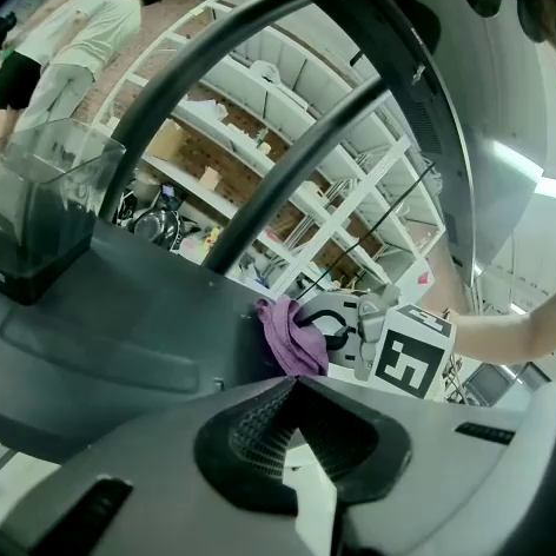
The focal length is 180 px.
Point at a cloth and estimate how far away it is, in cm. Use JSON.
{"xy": [290, 337], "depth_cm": 21.7}
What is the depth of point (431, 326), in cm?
13.6
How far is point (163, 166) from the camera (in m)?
0.892
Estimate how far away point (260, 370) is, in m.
0.187
